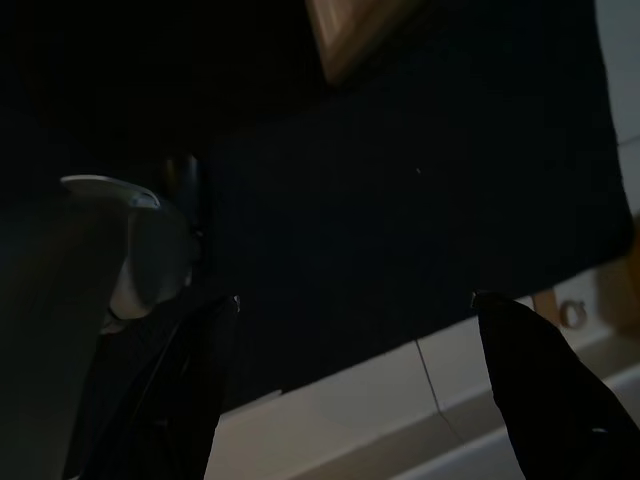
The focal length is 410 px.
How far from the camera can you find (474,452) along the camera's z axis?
0.59m

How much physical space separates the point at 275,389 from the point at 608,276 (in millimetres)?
643

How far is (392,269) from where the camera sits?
68.2cm

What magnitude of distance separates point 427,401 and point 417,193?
14.05 inches

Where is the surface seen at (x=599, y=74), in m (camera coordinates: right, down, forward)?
(0.487, -0.280, 0.704)

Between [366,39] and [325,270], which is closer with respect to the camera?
[366,39]

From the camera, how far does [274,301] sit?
65.5 centimetres

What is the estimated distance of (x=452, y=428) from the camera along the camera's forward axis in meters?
0.64

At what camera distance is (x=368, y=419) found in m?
0.68

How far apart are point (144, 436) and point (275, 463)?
691 mm

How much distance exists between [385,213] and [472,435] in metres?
0.37

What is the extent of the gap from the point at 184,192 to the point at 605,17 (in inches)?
29.66

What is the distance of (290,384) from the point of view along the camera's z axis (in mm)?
671

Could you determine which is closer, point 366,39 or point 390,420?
point 366,39

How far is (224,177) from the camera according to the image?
61.4cm

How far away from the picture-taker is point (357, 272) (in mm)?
673

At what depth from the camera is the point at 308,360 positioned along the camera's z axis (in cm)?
67.8

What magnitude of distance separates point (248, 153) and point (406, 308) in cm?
36.6

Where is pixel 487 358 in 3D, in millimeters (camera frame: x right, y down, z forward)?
(40, 30, 98)

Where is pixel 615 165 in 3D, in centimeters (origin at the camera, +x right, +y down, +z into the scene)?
(55.1, -13.0, 75.3)
